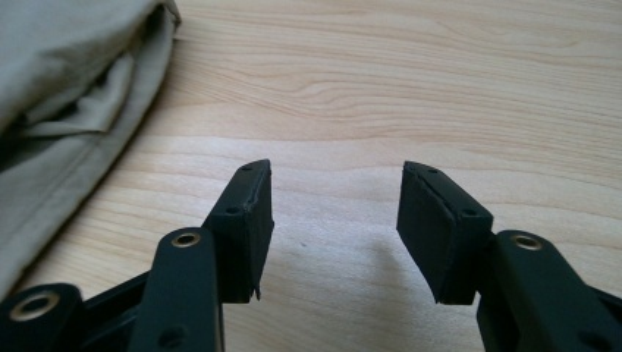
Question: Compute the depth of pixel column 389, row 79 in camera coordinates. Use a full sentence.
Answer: Measured from the camera, pixel column 389, row 79 is 168 mm away.

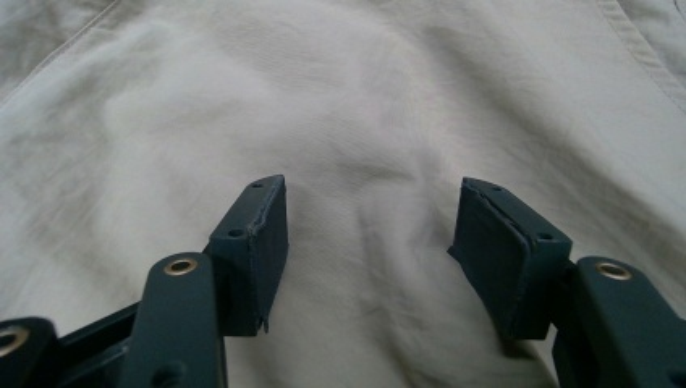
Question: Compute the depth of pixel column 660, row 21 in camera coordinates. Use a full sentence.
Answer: Measured from the camera, pixel column 660, row 21 is 164 mm away.

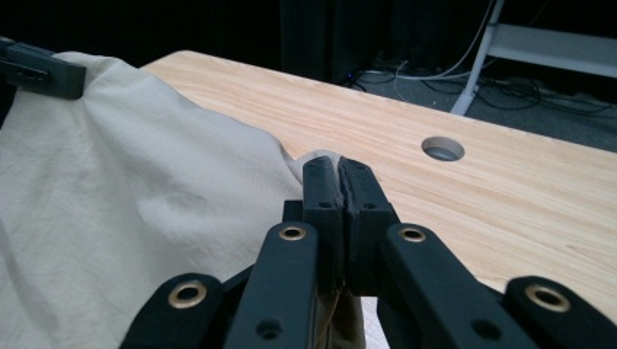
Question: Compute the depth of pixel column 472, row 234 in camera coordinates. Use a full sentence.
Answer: Measured from the camera, pixel column 472, row 234 is 288 mm away.

